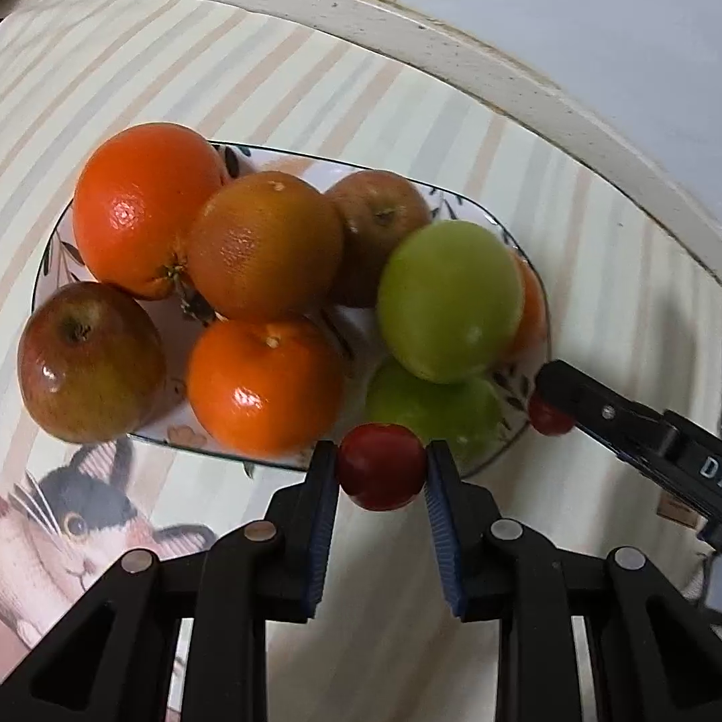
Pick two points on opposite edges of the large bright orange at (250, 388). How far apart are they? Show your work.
Physical size ≈ 6.1 cm
Edge pixels: (187, 390), (343, 387)
Apparent size = √((343 − 187)² + (390 − 387)²) = 156 px
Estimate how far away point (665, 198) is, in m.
0.283
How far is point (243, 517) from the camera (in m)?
0.182
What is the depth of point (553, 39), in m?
0.216
